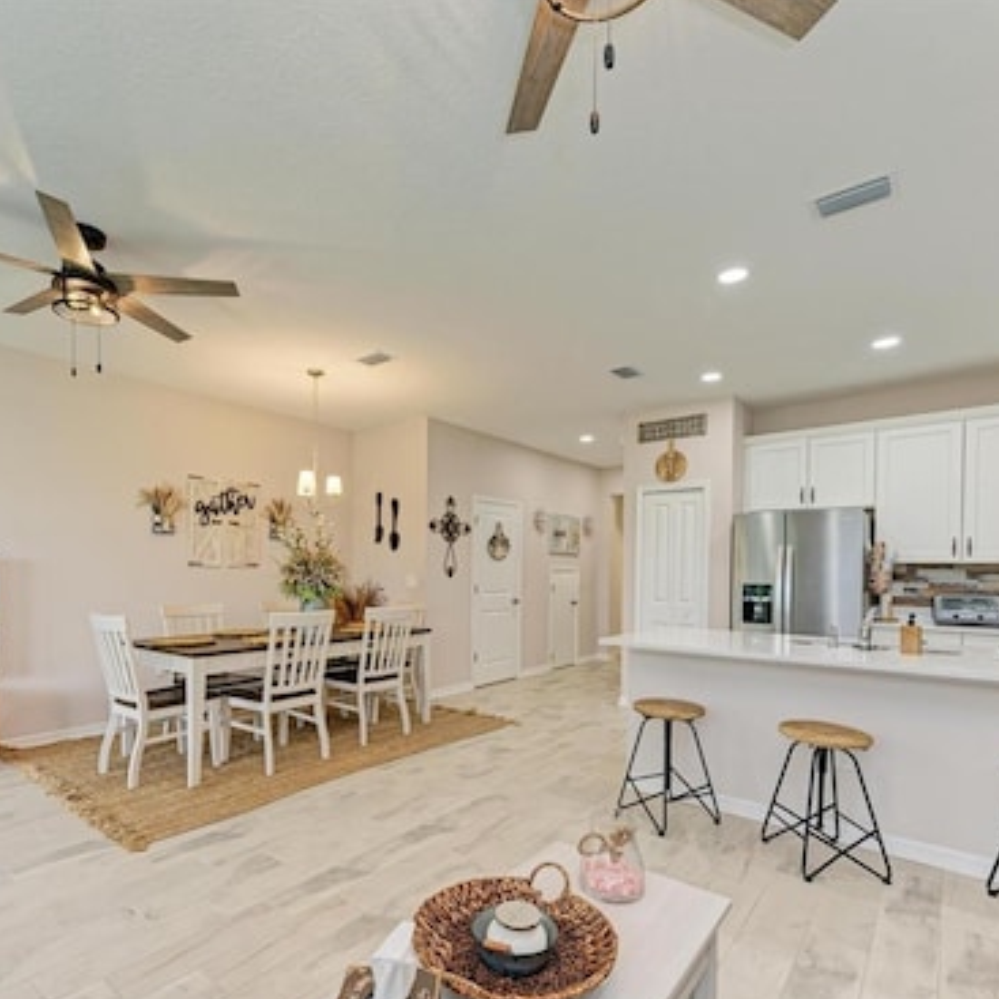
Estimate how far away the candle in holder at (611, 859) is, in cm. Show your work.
Edges: (614, 823), (614, 904)
Physical span ~ 20.0 cm
Span in the image = 904 - 823 = 81 px
Focal length ~ 610 px
Distance = focal length * physical span / span in the image = 610 * 20.0 / 81 = 150.6 cm
